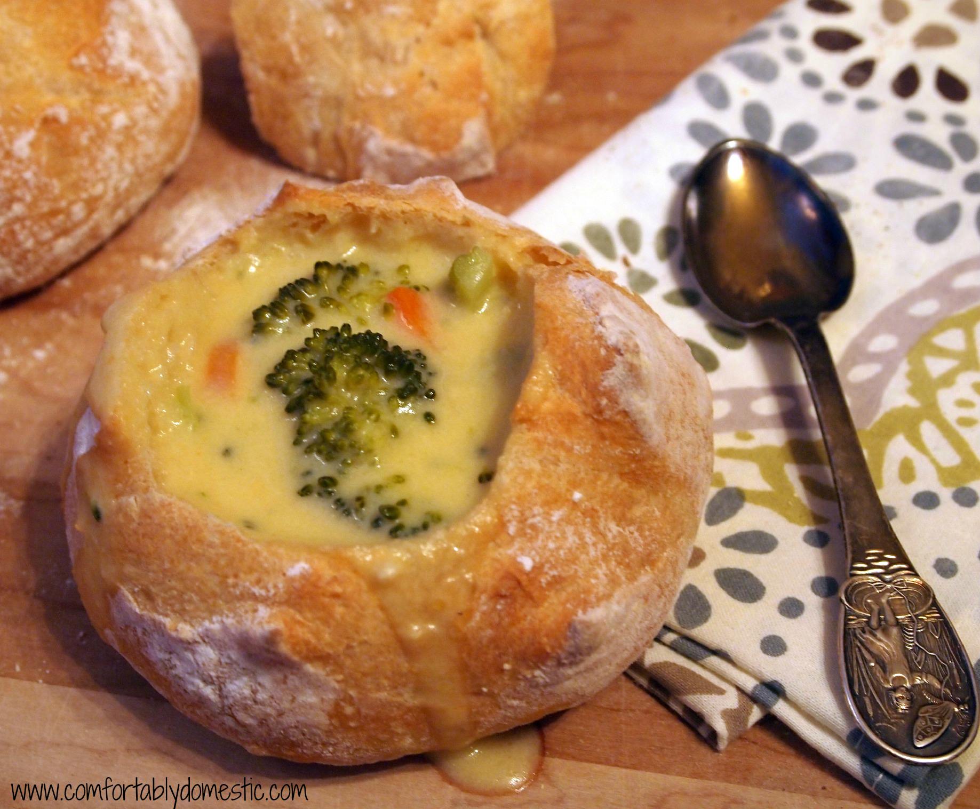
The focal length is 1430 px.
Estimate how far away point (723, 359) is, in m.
0.336
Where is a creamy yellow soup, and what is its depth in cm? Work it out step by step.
Position in the image: (313, 438)
Endpoints: (149, 411), (528, 359)
Apparent span = √((528 - 149)² + (411 - 359)²) = 383 px
Actual span ≈ 7.4 cm
Distance = focal length · actual span / apparent span = 1430 · 7.4 / 383 = 27.6 cm
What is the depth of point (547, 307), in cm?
27.3
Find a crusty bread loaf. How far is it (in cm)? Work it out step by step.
Position in the image: (447, 582)
Endpoints: (99, 626), (707, 430)
Apparent span = √((707 - 99)² + (626 - 430)²) = 639 px
Actual span ≈ 11.8 cm
Distance = focal length · actual span / apparent span = 1430 · 11.8 / 639 = 26.4 cm
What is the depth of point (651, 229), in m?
0.359
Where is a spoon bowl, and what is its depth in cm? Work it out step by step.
Position in the image: (763, 236)
Endpoints: (707, 155), (818, 312)
Apparent span = √((818 - 707)² + (312 - 155)²) = 192 px
Actual span ≈ 4.7 cm
Distance = focal length · actual span / apparent span = 1430 · 4.7 / 192 = 35.0 cm
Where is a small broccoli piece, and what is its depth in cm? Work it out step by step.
Position in the image: (320, 297)
Endpoints: (252, 320), (407, 267)
Apparent span = √((407 - 252)² + (320 - 267)²) = 164 px
Actual span ≈ 3.3 cm
Distance = focal length · actual span / apparent span = 1430 · 3.3 / 164 = 28.8 cm
